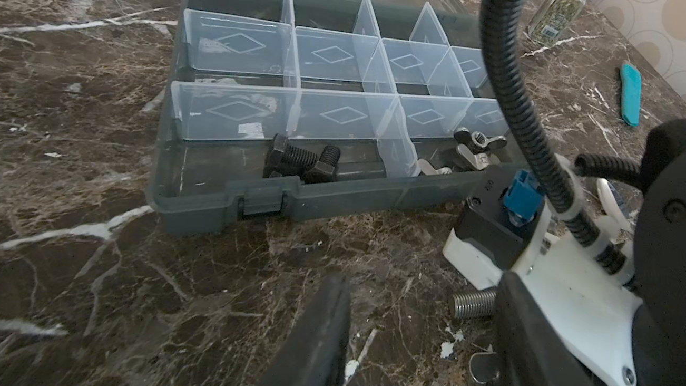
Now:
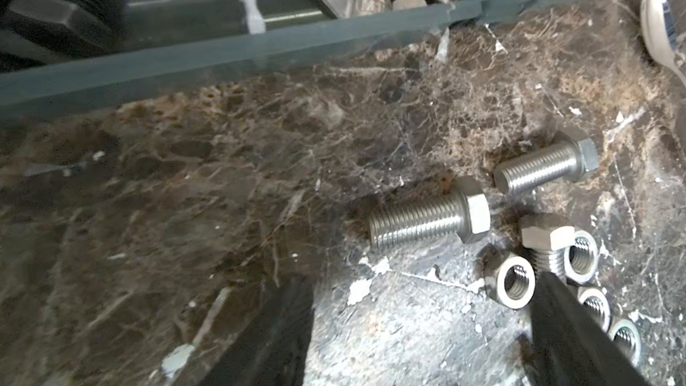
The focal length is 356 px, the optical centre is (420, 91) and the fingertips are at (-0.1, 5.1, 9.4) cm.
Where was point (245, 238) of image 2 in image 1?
[384, 300]
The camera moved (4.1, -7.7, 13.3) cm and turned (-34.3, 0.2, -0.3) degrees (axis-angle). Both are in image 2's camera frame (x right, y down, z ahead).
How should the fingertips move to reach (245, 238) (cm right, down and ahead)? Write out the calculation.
In image 1: (384, 300)
Lens distortion: small
With the camera's turn undone = (384, 300) rotated by (34.3, -0.2, 0.3) degrees = (387, 67)
Shift in y = 67 - 238 = -171 px
Pixels from centre = 67 - 91 = -24 px
Depth = (focal length · move down - pixels from centre · move ahead) / shift = (356 · (-7.7) - (-24) · 13.3) / (-171) = (-2741.2 - (-319.2)) / (-171) = -2422 / (-171) = 14.2 cm
Right of the camera ≈ -7.0 cm
Down from the camera ≈ 5.5 cm
Offset = (right, down, depth) - fingertips = (-7.0, 5.5, 14.2) - (-0.1, 5.1, 9.4) = (-6.9, 0.4, 4.8) cm
Between the fingers? no
